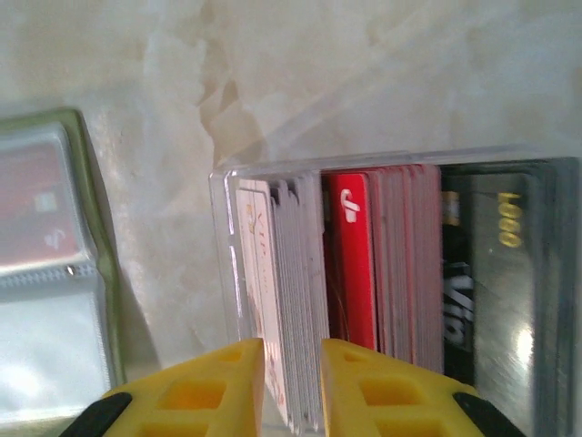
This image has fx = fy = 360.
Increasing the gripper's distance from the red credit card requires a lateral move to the right.
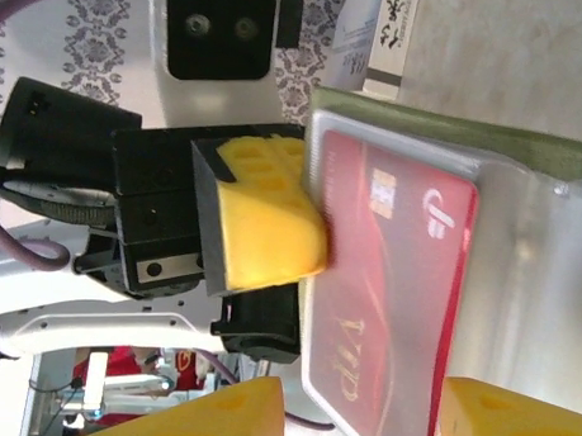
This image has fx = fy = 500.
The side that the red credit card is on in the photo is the right.
